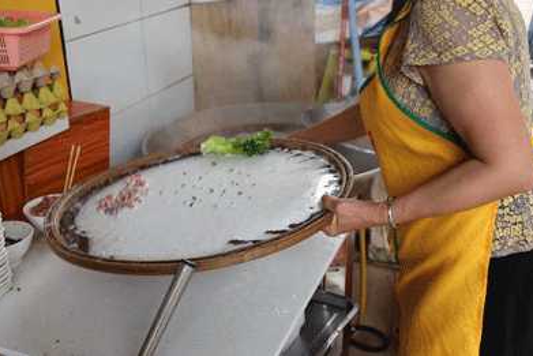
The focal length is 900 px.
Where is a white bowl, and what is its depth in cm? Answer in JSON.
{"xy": [19, 238], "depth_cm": 163.0}
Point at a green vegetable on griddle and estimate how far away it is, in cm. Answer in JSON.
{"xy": [239, 145], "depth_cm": 177.4}
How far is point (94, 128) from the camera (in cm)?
190.6
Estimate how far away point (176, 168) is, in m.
1.727
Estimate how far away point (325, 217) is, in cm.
149.3
